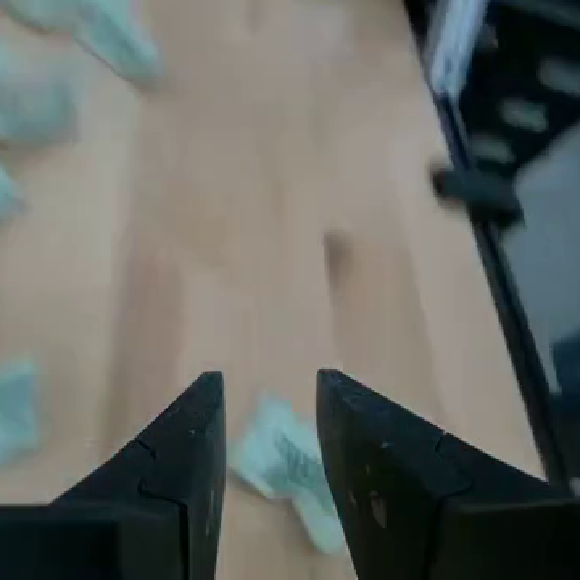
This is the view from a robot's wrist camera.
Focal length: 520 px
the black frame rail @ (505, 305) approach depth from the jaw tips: 142 mm.
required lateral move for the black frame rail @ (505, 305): Right.
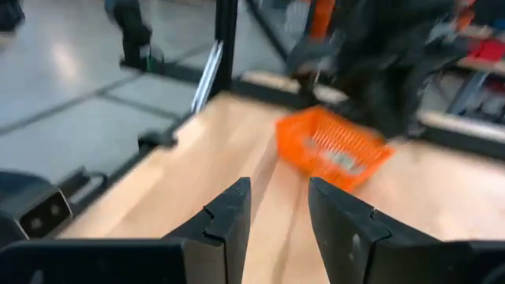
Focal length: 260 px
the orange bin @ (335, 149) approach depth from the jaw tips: 304 mm.
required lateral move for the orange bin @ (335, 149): Right.
